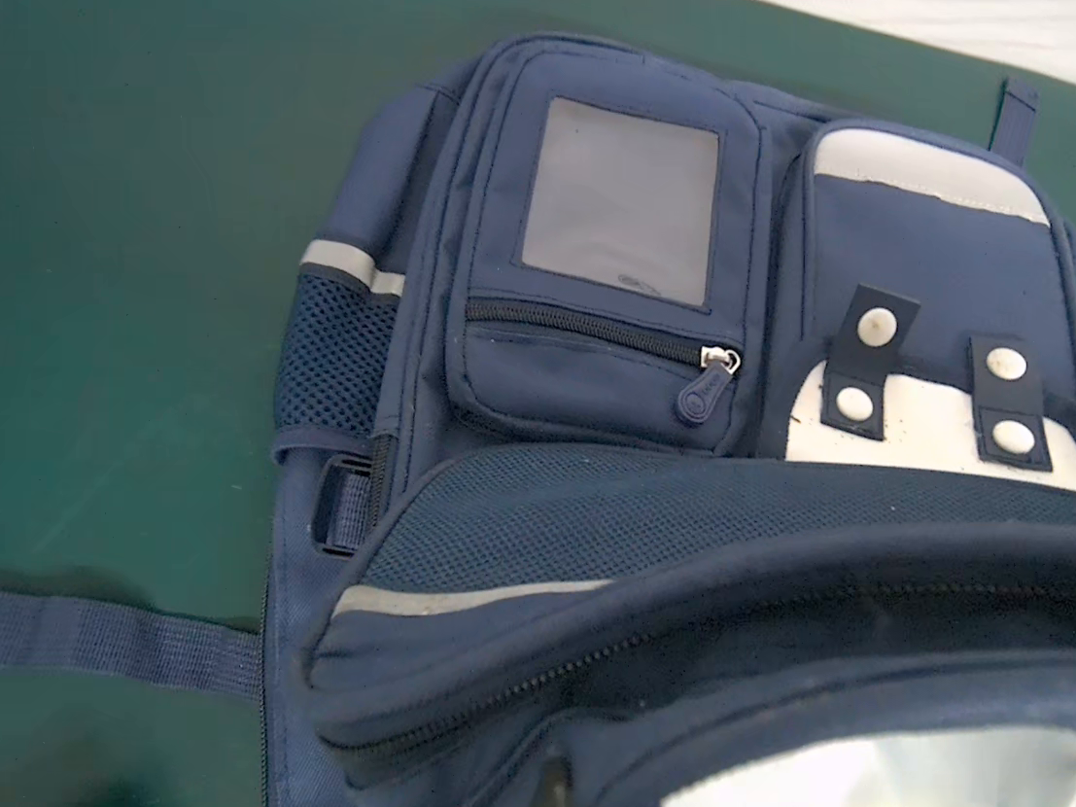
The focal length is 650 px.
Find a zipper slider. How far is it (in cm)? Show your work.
Position in the image: (698, 397)
Endpoints: (687, 424), (724, 348)
Apparent size = sqrt((724 - 687)^2 + (424 - 348)^2) = 85 px
Actual size: about 3.3 cm
Distance = focal length * actual size / apparent size = 650 * 3.3 / 85 = 25.2 cm
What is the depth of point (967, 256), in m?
0.258
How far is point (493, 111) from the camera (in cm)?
27.5
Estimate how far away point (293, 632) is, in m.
0.249
